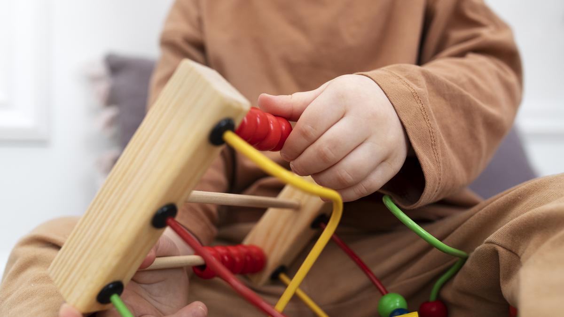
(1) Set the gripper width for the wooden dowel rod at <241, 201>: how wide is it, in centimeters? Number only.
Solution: 0.6
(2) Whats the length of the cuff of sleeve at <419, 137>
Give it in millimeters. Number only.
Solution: 84
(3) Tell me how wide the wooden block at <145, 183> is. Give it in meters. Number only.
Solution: 0.037
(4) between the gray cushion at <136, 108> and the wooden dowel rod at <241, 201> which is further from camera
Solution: gray cushion
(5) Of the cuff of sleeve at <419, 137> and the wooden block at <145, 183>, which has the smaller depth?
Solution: wooden block
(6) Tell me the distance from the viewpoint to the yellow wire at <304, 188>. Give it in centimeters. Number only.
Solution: 33.3
